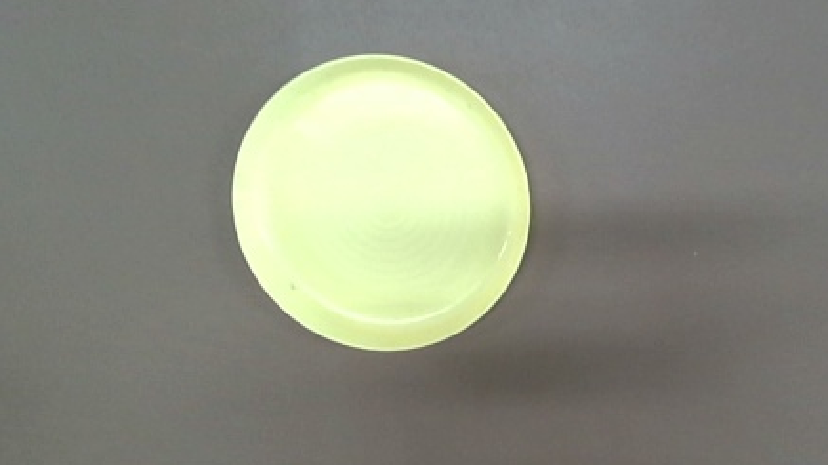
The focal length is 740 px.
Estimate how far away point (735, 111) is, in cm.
46.4
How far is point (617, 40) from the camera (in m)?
0.454
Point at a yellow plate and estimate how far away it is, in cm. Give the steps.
Location: (378, 176)
Endpoints: (233, 202), (529, 202)
Apparent size = 529 - 233 = 296 px
Actual size: about 18.9 cm
Depth = focal length * actual size / apparent size = 740 * 18.9 / 296 = 47.2 cm
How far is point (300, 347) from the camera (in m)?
0.502
